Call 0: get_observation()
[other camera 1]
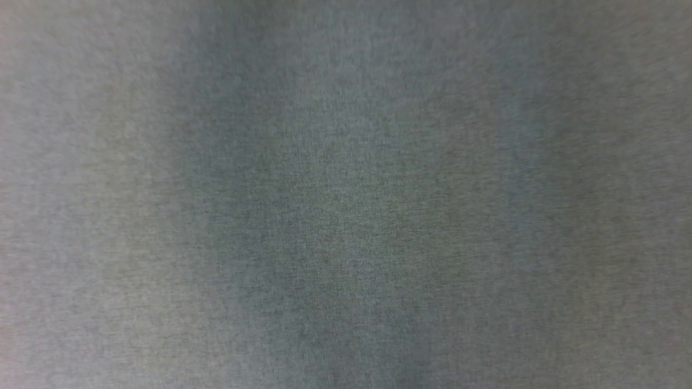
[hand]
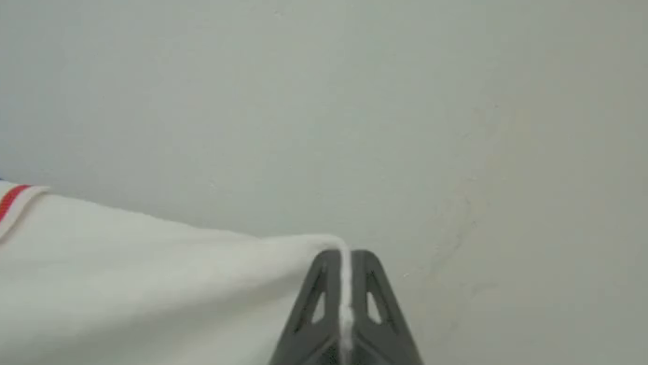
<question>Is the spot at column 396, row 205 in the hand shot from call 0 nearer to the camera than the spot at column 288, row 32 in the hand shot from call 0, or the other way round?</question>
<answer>spot at column 288, row 32 in the hand shot from call 0</answer>
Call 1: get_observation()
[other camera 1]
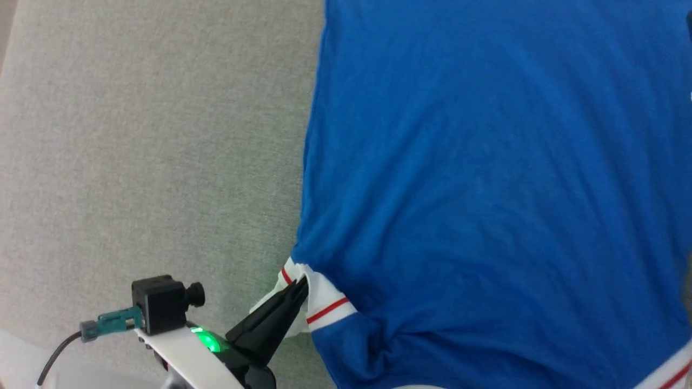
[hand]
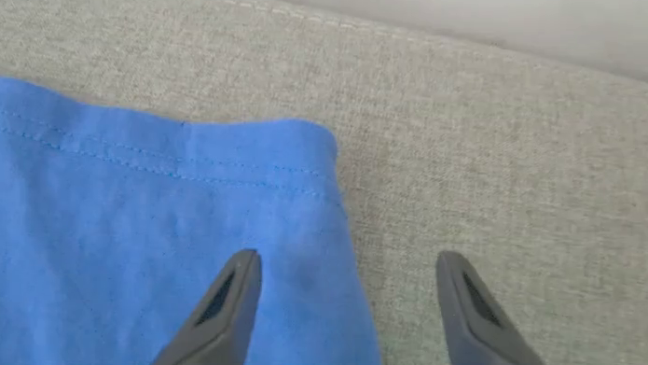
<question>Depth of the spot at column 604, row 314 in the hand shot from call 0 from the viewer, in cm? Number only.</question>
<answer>27.4</answer>
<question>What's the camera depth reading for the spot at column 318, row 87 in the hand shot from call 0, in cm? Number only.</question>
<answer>20.8</answer>
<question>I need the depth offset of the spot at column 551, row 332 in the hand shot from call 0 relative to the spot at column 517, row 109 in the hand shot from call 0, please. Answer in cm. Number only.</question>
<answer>5.4</answer>
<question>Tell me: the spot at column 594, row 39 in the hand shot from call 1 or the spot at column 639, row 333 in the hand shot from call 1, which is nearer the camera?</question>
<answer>spot at column 639, row 333 in the hand shot from call 1</answer>
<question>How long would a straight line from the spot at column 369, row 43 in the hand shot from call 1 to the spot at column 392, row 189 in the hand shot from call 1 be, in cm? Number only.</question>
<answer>6.8</answer>
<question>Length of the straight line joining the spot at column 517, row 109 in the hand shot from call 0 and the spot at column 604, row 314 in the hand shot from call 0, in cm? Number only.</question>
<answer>15.3</answer>
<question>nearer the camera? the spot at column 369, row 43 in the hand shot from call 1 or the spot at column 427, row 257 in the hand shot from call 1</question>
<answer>spot at column 427, row 257 in the hand shot from call 1</answer>
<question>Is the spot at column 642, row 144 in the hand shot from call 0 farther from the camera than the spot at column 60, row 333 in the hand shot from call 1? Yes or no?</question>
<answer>Yes</answer>
